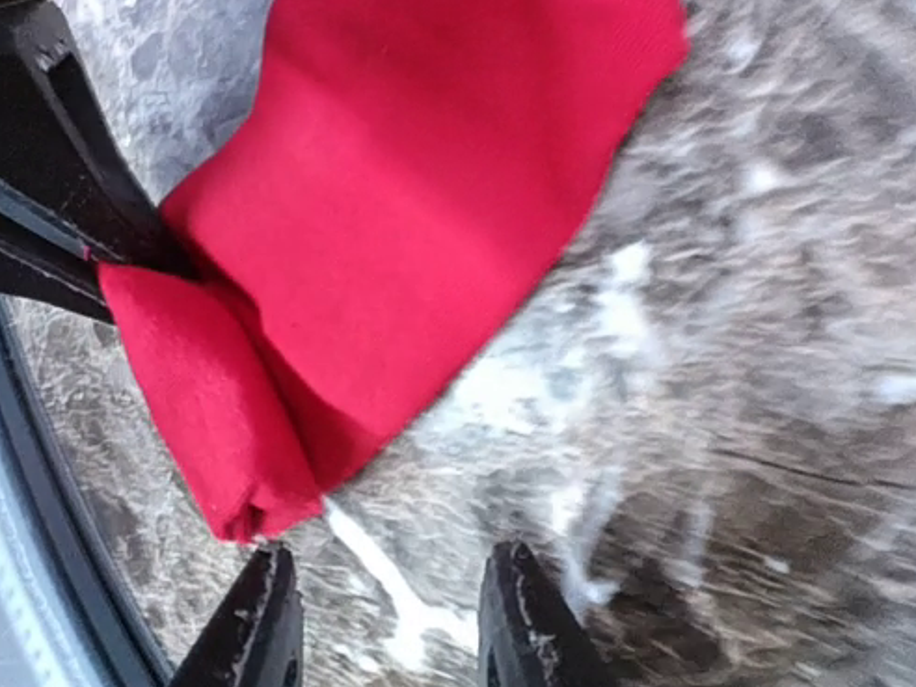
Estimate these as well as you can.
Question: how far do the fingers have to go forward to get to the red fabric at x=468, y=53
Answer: Estimated 0.065 m.

